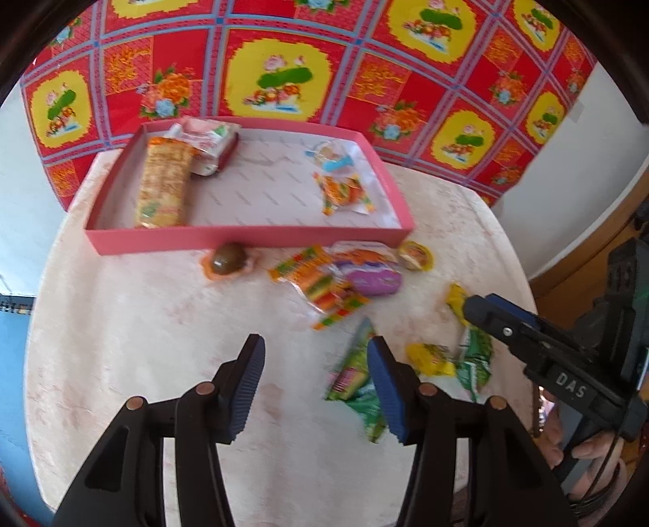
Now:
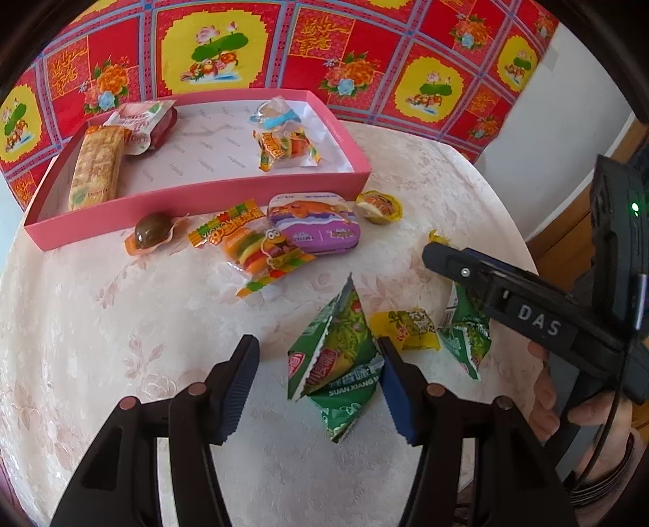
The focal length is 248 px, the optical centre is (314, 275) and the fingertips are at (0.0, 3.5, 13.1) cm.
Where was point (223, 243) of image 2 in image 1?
[300, 282]
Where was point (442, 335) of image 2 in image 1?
[454, 366]
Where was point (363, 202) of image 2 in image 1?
[406, 254]
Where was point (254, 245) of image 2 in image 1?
[325, 287]
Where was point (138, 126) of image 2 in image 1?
[204, 146]
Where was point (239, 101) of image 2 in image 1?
[297, 134]
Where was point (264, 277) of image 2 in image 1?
[334, 315]
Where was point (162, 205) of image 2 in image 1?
[239, 237]
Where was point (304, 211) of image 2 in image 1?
[362, 259]
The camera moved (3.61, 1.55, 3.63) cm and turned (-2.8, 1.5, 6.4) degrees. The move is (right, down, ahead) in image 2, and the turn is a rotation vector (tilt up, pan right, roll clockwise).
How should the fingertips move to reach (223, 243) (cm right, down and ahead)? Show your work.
In image 1: (300, 282)
Lens distortion: small
Without the rotation = (300, 282) rotated by (2.8, -1.5, -6.4) degrees = (294, 272)
Shift in x = 294 − 223 = 71 px
Pixels from centre = 294 − 314 = -20 px
Depth = (focal length × move right − pixels from centre × move ahead) / shift = (248 × 3.61 − (-20) × 3.63) / 71 = (895.28 − (-72.6)) / 71 = 967.88 / 71 = 13.6 cm
Right of the camera ≈ -5.3 cm
Down from the camera ≈ -1.9 cm
Offset = (right, down, depth) − fingertips = (-5.3, -1.9, 13.6) − (0.0, 3.5, 13.1) = (-5.3, -5.4, 0.5) cm
Would the fingertips close on that exact spot? no
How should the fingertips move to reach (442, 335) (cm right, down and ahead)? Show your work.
In image 1: (454, 366)
Lens distortion: too large to triangulate
Depth ≈ 14.4 cm
Right of the camera ≈ 8.4 cm
Down from the camera ≈ 3.9 cm
Offset = (right, down, depth) − fingertips = (8.4, 3.9, 14.4) − (0.0, 3.5, 13.1) = (8.4, 0.4, 1.3) cm
Would the fingertips close on that exact spot? no
